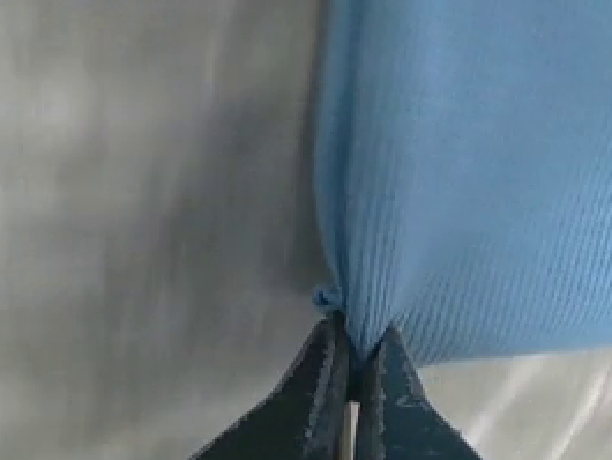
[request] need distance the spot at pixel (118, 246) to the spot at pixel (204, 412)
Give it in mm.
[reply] 39 millimetres
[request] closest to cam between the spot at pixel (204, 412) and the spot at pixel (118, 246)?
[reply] the spot at pixel (118, 246)
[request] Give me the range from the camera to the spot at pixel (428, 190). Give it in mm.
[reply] 157 millimetres
